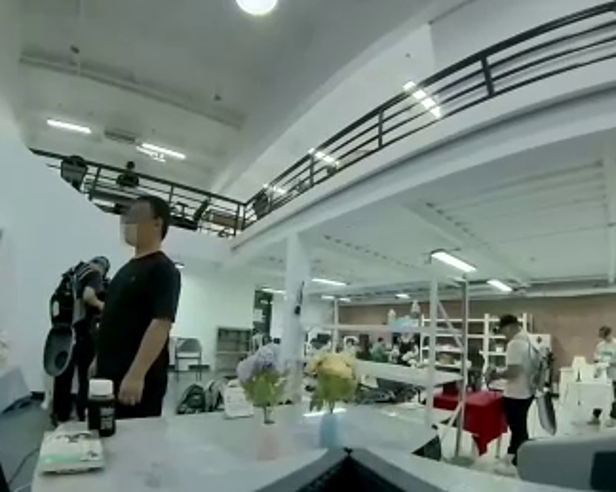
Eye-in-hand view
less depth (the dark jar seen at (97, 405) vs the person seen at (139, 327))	The dark jar.
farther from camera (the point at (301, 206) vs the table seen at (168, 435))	The point at (301, 206).
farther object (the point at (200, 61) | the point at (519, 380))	The point at (200, 61).
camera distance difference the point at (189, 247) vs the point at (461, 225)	163 centimeters.
